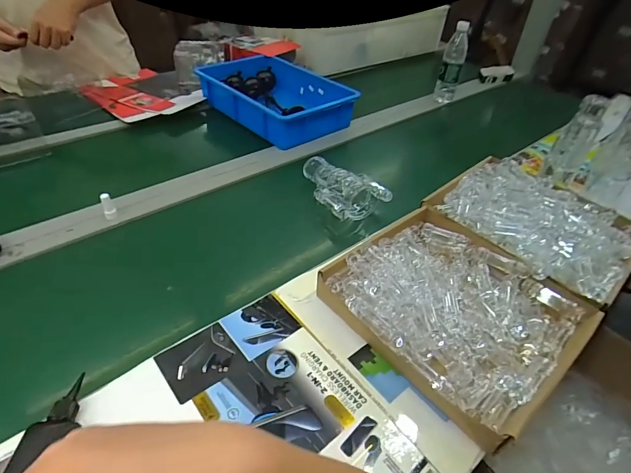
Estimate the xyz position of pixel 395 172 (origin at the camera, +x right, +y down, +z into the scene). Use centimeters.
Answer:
(18.1, -14.6, 85.4)

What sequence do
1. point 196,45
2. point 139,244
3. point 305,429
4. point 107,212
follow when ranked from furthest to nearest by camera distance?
point 196,45, point 139,244, point 107,212, point 305,429

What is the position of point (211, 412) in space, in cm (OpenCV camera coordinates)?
(-12.1, 20.5, 43.6)

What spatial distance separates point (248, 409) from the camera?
0.444 metres

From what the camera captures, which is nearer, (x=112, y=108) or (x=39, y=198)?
(x=39, y=198)

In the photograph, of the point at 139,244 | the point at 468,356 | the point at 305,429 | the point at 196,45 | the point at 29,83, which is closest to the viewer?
the point at 305,429

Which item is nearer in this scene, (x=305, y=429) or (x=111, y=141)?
(x=305, y=429)

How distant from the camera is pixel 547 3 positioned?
1.444m

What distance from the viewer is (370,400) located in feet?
1.525

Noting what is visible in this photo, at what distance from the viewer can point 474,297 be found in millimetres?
552

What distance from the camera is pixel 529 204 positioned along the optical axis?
2.279 feet

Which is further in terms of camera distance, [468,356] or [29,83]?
[29,83]

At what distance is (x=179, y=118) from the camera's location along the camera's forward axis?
105.1 cm

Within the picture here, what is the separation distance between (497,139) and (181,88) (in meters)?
1.002

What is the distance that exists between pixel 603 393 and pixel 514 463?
267 mm

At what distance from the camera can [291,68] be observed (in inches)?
46.19

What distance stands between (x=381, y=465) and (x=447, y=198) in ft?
1.672

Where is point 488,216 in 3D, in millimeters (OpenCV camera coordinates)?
(295, -34, 640)

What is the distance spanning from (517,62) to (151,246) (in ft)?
5.290

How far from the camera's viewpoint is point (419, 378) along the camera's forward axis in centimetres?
45.5

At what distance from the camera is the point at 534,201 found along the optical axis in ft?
2.270

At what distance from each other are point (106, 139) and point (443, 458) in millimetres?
978

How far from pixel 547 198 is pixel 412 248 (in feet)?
1.201
